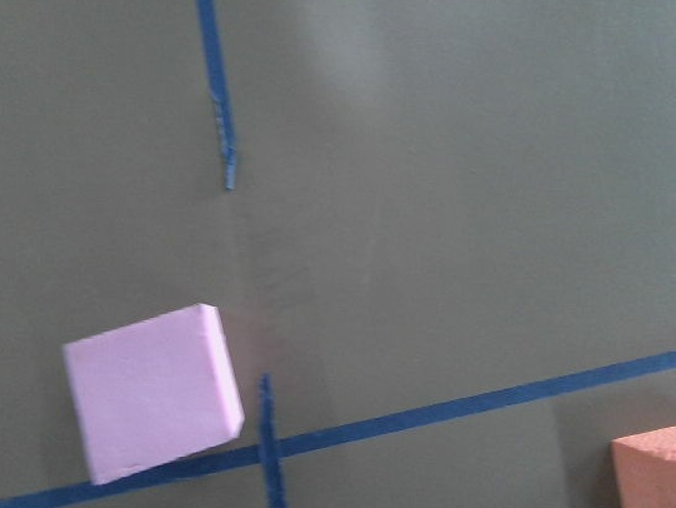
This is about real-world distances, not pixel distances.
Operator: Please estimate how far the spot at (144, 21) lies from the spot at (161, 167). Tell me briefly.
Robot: About 0.088 m.
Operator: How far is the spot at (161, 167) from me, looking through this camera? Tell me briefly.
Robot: 0.331 m, roughly.
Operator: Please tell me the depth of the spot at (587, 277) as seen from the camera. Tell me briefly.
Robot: I'd estimate 0.338 m.
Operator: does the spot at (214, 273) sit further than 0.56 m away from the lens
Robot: no
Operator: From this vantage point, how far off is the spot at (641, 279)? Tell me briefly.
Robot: Close to 0.342 m.
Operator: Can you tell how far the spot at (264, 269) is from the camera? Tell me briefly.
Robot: I'd estimate 0.325 m.
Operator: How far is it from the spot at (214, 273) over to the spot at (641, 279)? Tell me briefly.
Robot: 0.249 m or so.
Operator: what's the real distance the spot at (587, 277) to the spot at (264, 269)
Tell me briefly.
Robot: roughly 0.187 m
